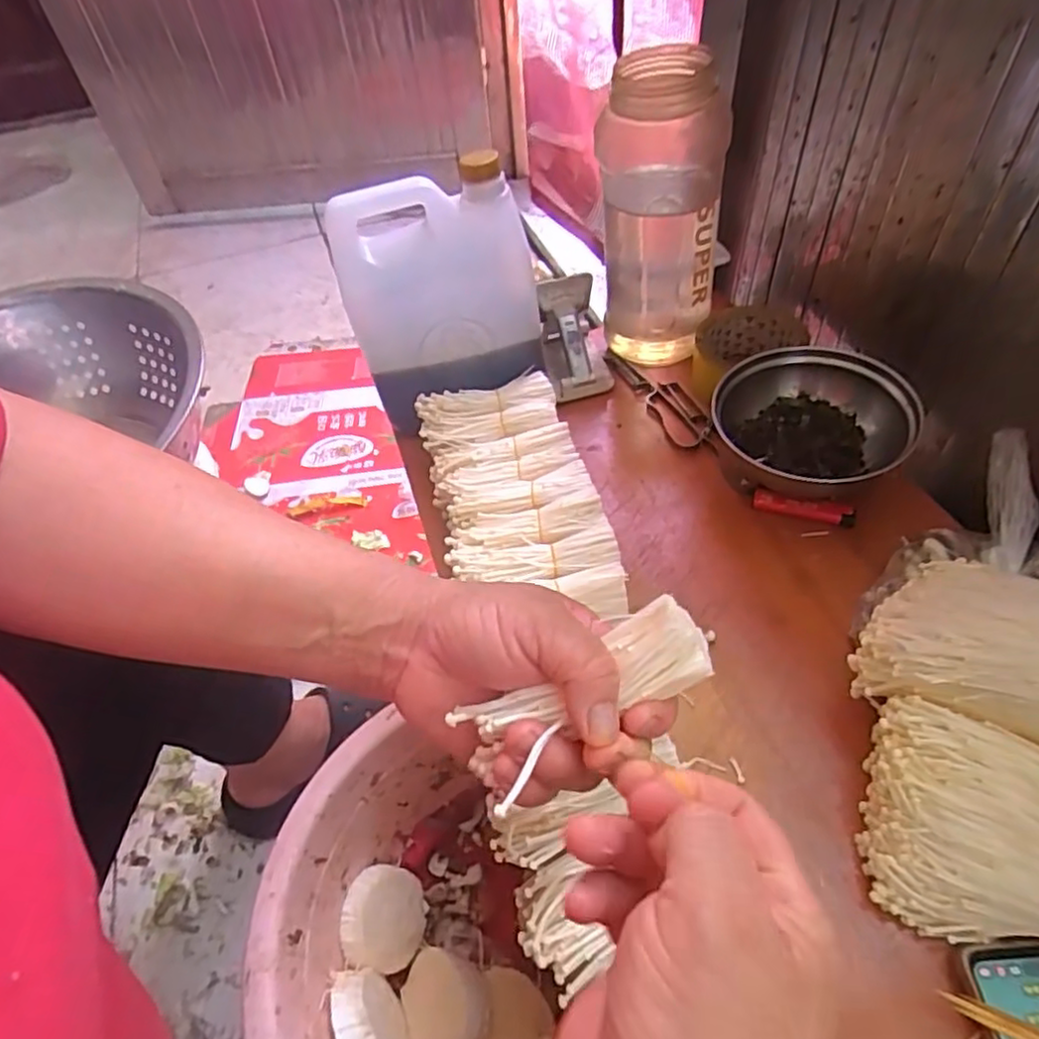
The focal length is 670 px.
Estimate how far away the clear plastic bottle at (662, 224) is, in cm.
60.4
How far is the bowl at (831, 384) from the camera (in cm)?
55.7
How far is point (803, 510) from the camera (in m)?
0.531
